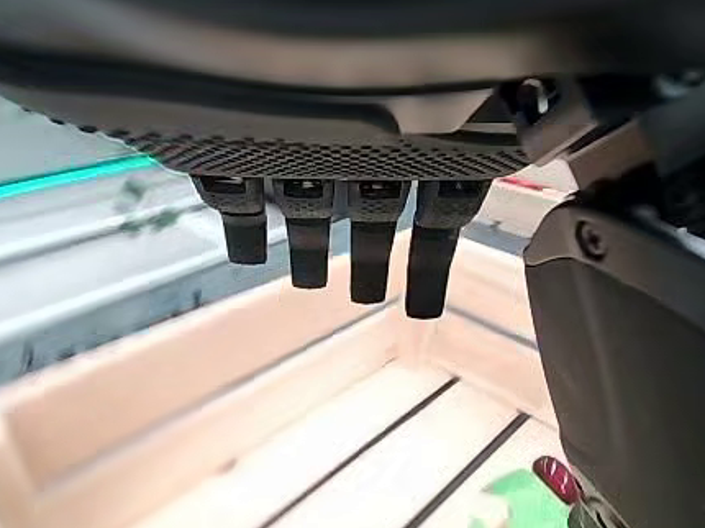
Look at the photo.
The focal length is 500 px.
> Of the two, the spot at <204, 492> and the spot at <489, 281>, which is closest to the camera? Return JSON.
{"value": "spot at <204, 492>"}
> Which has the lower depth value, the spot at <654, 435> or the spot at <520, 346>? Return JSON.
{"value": "spot at <654, 435>"}
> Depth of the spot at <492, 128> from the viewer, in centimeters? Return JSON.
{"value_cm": 7}
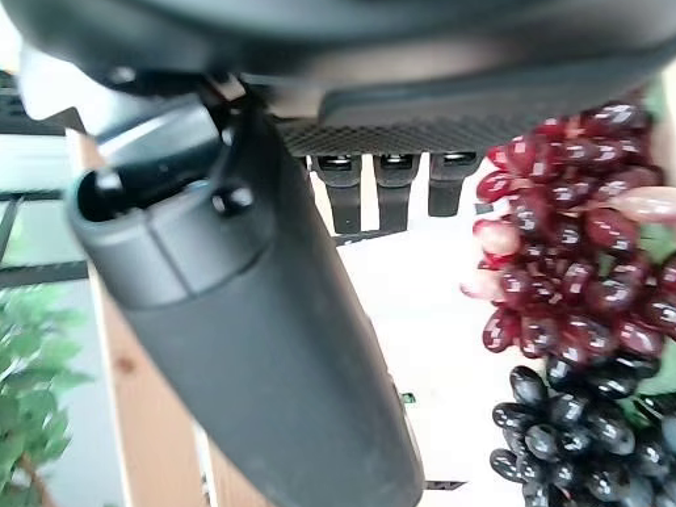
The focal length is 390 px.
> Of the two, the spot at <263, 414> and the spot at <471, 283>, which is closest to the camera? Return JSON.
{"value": "spot at <263, 414>"}
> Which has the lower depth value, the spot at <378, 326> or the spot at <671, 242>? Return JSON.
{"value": "spot at <671, 242>"}
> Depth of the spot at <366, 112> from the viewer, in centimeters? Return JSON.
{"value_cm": 6}
